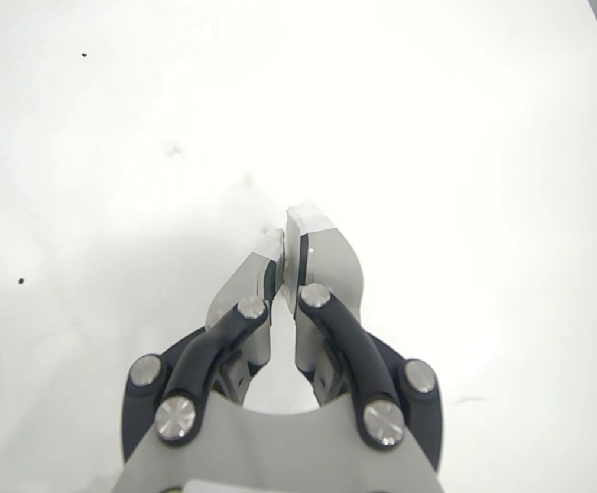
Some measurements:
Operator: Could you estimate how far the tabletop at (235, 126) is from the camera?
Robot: I'd estimate 13.8 cm.
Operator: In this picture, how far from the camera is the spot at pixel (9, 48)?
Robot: About 10.4 cm from the camera.
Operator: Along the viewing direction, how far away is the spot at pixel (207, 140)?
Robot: Roughly 13.4 cm.
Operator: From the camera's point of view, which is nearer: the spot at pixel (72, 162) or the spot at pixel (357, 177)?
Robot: The spot at pixel (72, 162) is nearer.
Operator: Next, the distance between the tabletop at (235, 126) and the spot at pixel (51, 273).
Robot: 11.1 cm
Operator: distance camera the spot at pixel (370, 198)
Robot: 16.1 cm or so.
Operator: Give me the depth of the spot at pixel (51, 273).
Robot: It's about 11.5 cm away.
